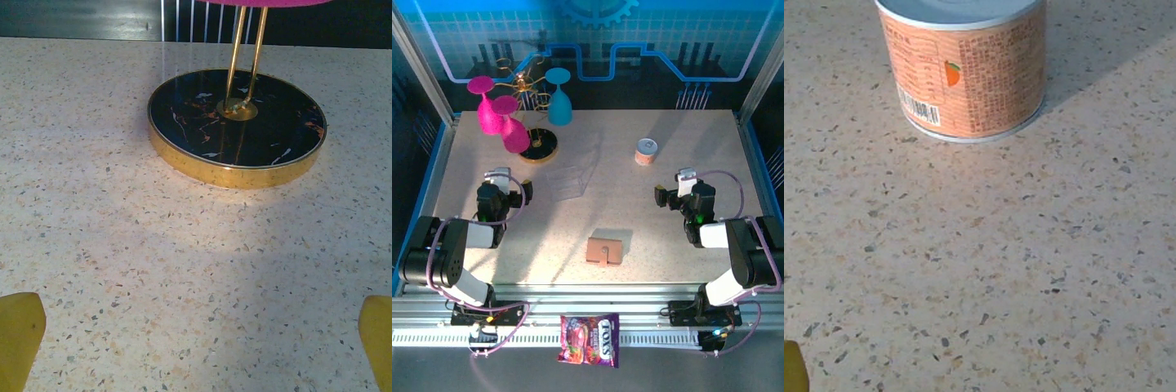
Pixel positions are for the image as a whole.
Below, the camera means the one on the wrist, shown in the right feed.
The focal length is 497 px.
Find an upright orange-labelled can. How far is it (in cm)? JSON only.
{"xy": [962, 38], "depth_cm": 19.0}
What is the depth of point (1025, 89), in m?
0.22
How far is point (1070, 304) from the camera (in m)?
0.18
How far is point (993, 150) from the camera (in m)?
0.23
